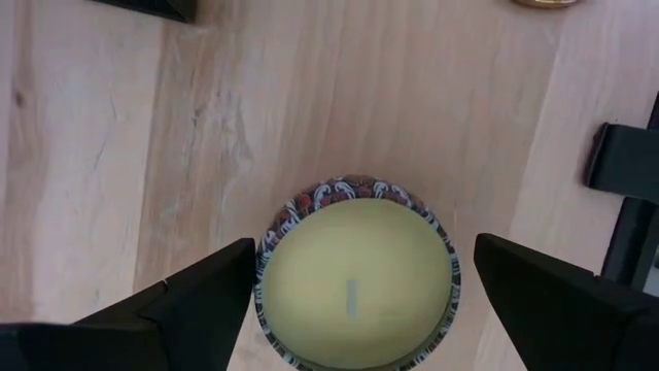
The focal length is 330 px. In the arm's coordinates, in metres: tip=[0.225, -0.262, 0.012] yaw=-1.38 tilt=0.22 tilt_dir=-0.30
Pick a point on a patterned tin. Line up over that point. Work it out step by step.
Patterned tin: at (355, 278)
Where the gripper would land: (362, 246)
Error right in the picture ≈ -0.003 m
Error up in the picture ≈ -0.007 m
Picture right, in the arm's axes = (cos(yaw), sin(yaw)) = (cos(-1.38), sin(-1.38)) = (0.190, -0.982)
Picture up, in the arm's axes = (-sin(yaw), cos(yaw)) = (0.982, 0.190)
Move = error right * picture right + error up * picture up = -0.003 * (0.190, -0.982) + (-0.007) * (0.982, 0.190) = (-0.007, 0.002) m
Target = tip + move = (0.225, -0.262) + (-0.007, 0.002) = (0.218, -0.260) m
Length of the move = sqrt((-0.007)^2 + 0.002^2) = 0.007 m
Lined up already (within 0.02 m)? 0.007 < 0.02, so yes
